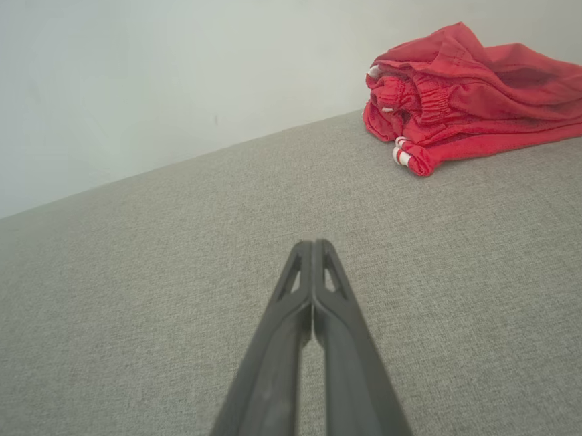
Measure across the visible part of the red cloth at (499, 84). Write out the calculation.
True size: about 19.1 cm
Opposite edges: (364, 119), (576, 65)
Size in pixels = sqrt((576 - 364)^2 + (119 - 65)^2) = 219 px
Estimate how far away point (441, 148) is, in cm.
27.3
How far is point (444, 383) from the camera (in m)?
0.155
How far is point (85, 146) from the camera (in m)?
0.595
